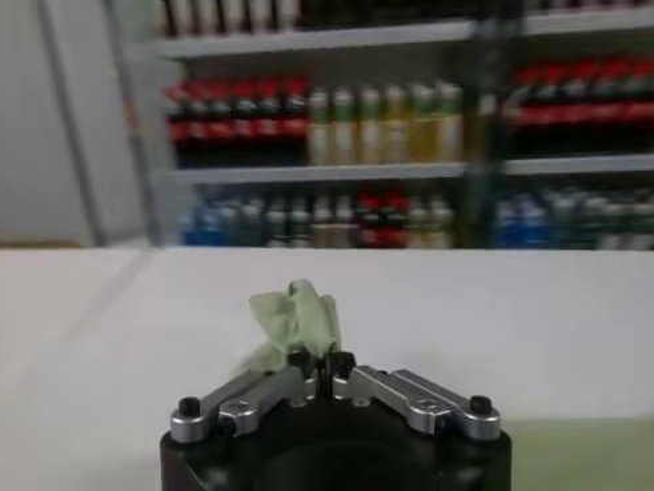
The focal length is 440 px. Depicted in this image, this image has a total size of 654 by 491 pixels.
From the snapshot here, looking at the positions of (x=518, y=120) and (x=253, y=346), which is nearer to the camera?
(x=253, y=346)

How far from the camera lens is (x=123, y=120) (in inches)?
73.75

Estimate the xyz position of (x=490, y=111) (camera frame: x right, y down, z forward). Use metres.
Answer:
(0.409, -0.335, 1.139)

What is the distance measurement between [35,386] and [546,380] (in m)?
0.466

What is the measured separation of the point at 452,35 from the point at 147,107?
2.860ft

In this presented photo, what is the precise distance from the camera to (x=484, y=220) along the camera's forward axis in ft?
4.168

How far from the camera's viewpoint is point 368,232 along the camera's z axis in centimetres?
138.0

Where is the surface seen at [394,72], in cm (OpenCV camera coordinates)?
(22.2, -57.2, 148.7)

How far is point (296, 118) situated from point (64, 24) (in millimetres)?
1213

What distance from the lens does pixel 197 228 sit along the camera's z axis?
1.391 metres

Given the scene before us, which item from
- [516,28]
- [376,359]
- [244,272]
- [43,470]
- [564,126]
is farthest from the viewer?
[564,126]

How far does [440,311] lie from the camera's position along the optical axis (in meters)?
0.494

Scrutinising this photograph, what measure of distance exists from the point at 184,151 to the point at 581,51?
4.193 feet

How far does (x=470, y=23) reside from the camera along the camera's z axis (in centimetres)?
115.4

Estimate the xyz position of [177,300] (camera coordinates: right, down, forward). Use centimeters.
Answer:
(-18.1, 6.7, 51.9)

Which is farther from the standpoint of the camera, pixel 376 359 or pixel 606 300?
pixel 606 300

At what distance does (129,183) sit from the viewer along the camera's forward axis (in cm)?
200.2

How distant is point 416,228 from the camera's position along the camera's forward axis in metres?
1.376

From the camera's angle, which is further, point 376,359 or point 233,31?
point 233,31

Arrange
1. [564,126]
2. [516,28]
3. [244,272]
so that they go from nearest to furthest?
[244,272] < [516,28] < [564,126]

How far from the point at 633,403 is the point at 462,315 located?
161 mm

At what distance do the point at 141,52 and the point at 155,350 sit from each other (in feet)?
3.488

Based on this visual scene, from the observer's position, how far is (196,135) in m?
1.281
